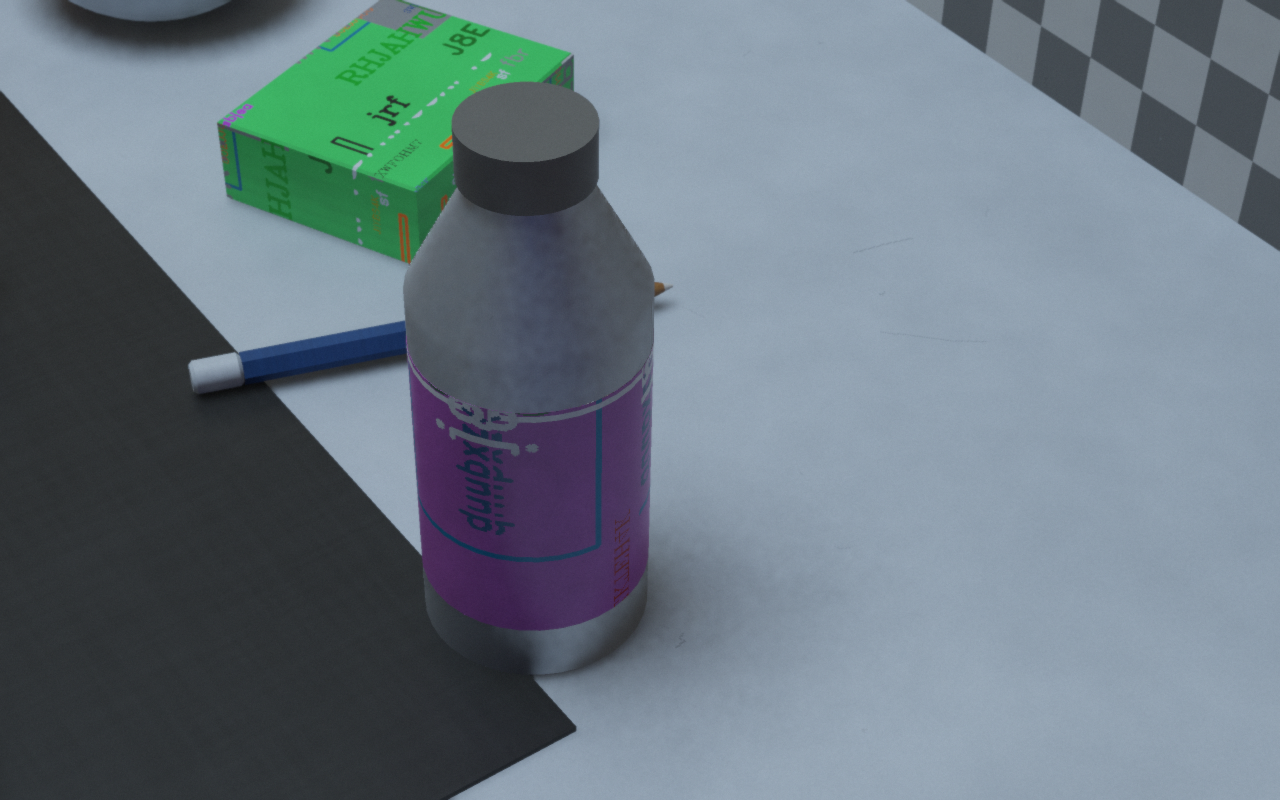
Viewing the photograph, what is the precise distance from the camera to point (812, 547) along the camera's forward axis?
1.743 ft

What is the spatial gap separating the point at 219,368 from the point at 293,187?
0.265 feet

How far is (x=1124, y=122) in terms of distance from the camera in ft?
2.193

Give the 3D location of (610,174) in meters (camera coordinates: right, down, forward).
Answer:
(-0.009, -0.070, 0.657)

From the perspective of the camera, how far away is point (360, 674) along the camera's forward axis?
0.494m

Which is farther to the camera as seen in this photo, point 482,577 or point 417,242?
point 417,242

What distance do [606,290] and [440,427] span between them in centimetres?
4.9

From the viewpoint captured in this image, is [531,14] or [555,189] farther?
[531,14]

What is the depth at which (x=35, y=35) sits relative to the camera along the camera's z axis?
0.715 m

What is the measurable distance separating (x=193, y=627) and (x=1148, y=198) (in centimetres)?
32.4

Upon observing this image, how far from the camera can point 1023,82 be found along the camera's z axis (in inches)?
27.62

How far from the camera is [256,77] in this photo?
0.697 meters

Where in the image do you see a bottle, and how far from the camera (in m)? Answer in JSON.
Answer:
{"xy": [531, 391], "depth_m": 0.439}

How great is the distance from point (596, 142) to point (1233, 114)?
0.275 m

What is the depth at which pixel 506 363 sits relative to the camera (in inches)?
17.09

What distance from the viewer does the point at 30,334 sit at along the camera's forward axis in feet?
1.933

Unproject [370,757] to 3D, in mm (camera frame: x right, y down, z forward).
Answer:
(-61, 81, 475)

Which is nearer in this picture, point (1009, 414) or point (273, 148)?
point (1009, 414)
